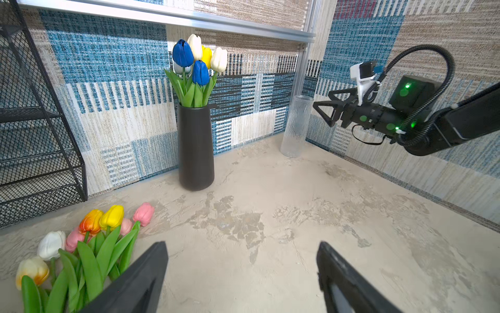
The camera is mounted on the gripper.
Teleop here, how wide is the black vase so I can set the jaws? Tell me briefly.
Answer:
In reality, the black vase is 8.3 centimetres wide.
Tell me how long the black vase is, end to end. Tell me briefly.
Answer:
Tip to tip, the black vase measures about 20.8 centimetres.
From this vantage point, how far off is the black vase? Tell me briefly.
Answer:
The black vase is at a depth of 39.0 centimetres.
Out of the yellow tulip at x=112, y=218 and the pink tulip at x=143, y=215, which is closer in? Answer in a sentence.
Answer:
Checking the yellow tulip at x=112, y=218 against the pink tulip at x=143, y=215, the one with less depth is the yellow tulip.
